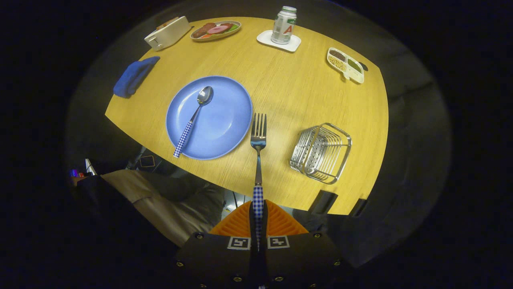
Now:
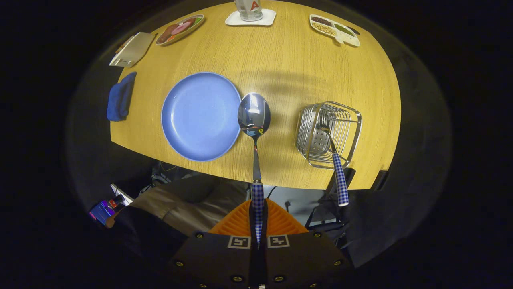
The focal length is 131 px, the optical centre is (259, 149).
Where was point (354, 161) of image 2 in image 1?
[337, 186]
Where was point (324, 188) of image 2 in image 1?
[307, 208]
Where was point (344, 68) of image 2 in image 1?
[343, 102]
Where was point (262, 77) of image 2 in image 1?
[272, 97]
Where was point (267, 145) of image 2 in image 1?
[263, 158]
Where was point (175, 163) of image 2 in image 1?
[163, 155]
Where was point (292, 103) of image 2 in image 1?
[293, 126]
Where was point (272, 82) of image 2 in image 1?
[280, 104]
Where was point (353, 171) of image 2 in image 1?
[335, 195]
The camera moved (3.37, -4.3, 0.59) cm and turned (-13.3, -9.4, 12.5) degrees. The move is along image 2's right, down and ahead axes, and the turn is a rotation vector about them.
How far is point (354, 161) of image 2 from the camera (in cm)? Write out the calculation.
Match in image 1: (337, 186)
Lens distortion: too large to triangulate
Depth by eye ≈ 27.0 cm
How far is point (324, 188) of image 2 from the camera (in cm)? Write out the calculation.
Match in image 1: (307, 208)
Lens distortion: too large to triangulate
Depth by eye ≈ 29.6 cm
